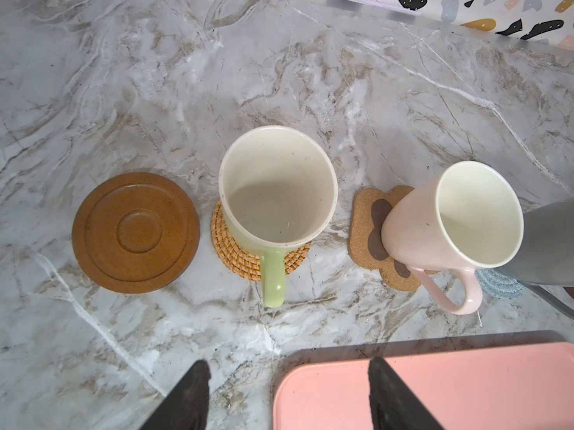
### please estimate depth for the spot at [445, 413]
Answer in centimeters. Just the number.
26.7

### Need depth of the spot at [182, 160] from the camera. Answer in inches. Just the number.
11.2

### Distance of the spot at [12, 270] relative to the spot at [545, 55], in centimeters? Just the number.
76.6

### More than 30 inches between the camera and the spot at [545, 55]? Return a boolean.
false

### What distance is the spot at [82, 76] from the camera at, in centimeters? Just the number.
28.7

